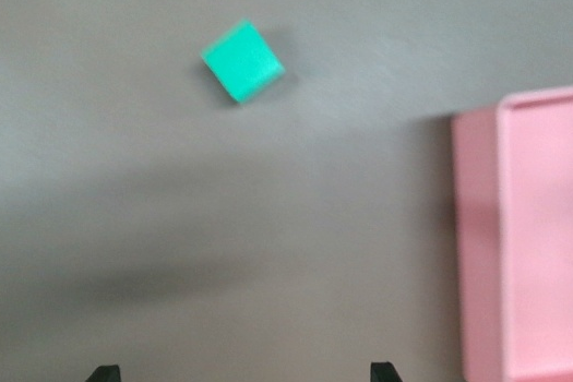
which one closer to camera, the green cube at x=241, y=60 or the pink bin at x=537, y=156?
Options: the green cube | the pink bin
the green cube
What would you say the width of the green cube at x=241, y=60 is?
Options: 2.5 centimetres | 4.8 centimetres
4.8 centimetres
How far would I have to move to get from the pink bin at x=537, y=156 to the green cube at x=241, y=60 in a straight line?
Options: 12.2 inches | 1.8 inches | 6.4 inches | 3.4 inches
12.2 inches
